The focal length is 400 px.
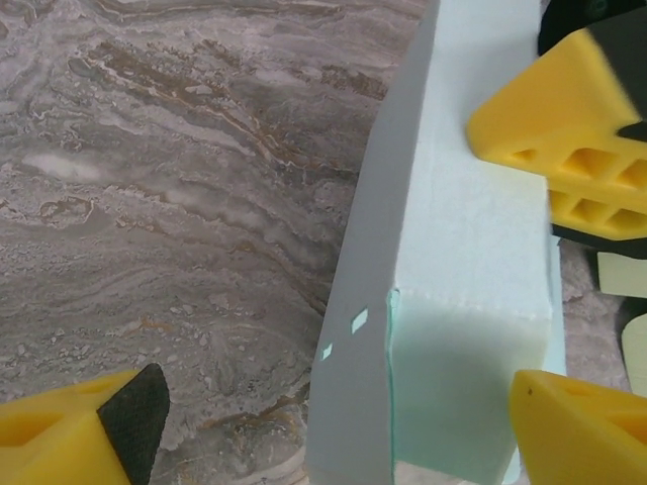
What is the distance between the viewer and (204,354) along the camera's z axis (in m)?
0.18

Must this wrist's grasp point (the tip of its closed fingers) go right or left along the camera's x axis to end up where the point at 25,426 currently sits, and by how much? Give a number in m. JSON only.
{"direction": "left", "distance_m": 0.056}

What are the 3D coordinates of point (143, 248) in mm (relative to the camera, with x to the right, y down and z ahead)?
(-92, 2, 195)

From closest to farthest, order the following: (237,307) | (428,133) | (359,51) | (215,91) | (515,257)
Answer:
(515,257)
(428,133)
(237,307)
(215,91)
(359,51)

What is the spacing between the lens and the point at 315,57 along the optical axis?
31.8cm

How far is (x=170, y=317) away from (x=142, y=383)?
4.25 inches

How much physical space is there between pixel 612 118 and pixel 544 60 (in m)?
0.03

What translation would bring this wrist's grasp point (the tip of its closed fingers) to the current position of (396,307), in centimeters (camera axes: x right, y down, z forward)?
(1.5, -2.0, 0.0)

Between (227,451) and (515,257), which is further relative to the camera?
(227,451)

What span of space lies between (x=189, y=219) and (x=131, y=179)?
37 mm

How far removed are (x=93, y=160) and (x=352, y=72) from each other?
212 millimetres

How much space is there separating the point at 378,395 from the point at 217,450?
0.351 ft

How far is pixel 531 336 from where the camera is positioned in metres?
0.09

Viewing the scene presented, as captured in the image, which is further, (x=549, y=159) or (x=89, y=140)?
(x=89, y=140)

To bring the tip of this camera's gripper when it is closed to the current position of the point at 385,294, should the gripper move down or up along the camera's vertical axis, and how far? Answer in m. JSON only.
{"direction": "up", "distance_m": 0.023}

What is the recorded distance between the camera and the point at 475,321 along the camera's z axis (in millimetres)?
91

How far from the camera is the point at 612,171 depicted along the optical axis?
10.4 cm

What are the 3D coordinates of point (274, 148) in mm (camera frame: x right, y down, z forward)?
(-35, -62, 258)

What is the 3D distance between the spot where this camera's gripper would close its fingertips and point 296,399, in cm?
10.7

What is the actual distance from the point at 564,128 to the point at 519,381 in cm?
6.3

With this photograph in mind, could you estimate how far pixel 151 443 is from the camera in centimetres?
8.7

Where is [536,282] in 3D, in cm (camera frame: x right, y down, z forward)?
(5.0, 0.9, 9.4)

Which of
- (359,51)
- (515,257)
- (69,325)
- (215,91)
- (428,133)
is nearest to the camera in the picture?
(515,257)

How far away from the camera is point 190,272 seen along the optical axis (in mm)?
199

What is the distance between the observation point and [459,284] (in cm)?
9.4

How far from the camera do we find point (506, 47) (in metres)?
0.14

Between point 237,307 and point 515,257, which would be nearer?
point 515,257
